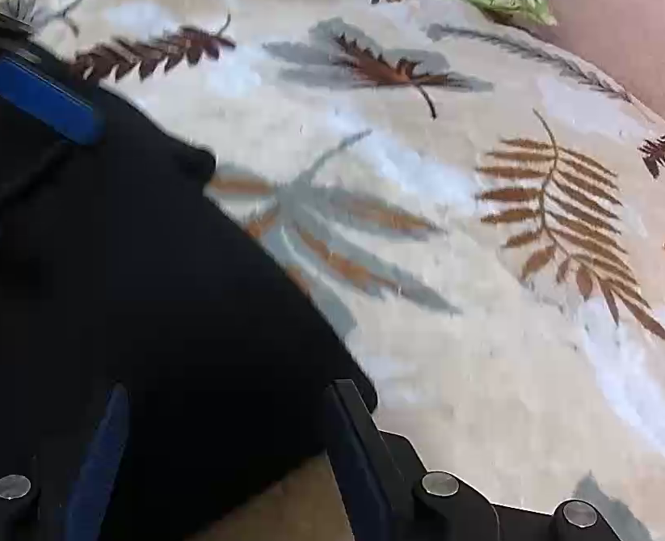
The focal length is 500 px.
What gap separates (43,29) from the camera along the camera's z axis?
30.5 centimetres

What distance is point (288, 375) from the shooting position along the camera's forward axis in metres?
0.16

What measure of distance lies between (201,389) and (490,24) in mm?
474

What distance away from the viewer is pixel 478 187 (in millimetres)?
272

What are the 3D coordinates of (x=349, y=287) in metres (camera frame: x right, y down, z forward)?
(0.007, 0.007, 0.211)

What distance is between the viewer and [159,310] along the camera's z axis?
0.15m

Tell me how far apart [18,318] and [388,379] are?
0.14 m

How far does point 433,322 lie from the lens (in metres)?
0.21

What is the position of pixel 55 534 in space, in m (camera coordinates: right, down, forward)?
(-0.040, 0.042, 0.060)

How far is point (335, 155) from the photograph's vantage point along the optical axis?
256mm

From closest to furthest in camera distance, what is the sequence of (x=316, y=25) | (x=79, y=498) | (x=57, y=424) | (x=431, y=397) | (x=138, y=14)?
(x=79, y=498), (x=57, y=424), (x=431, y=397), (x=138, y=14), (x=316, y=25)

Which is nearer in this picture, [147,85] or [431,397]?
[431,397]

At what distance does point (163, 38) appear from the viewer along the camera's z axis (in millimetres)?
327

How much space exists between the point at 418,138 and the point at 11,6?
37.4cm

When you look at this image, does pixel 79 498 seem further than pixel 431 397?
No

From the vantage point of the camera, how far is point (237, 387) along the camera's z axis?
0.15m

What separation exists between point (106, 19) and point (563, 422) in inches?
15.15

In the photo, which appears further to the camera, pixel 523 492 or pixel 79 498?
pixel 523 492

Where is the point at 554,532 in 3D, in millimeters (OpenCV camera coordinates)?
(41, 44, 72)

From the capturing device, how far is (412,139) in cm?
27.8

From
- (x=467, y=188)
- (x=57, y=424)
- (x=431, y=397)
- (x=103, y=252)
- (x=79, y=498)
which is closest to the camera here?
(x=79, y=498)

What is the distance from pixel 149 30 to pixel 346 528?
349mm

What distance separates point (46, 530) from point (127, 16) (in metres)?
0.36
